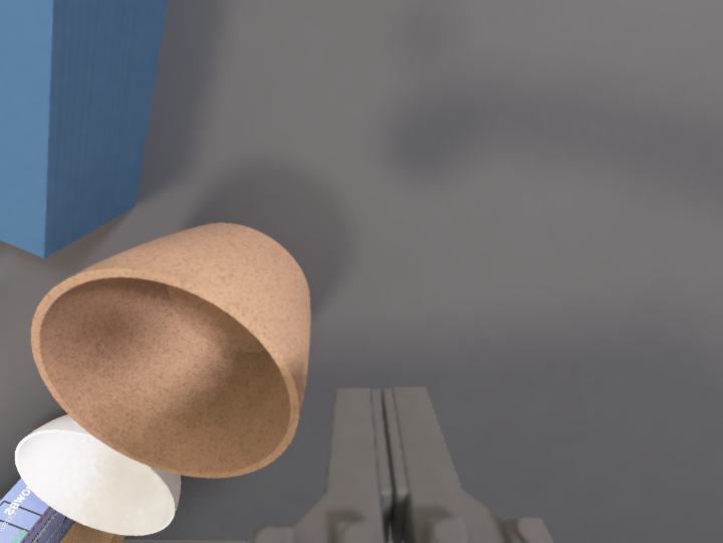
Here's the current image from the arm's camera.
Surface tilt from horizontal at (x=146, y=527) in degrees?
79°.
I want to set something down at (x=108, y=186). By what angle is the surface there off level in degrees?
90°.
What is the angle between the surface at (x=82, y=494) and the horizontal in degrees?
67°.
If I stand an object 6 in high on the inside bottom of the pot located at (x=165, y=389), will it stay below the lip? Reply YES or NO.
NO.
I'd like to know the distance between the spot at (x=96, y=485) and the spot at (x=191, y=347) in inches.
7 in.
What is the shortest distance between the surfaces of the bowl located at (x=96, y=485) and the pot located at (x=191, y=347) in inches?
3 in.
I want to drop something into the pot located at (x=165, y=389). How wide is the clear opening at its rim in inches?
5 in.
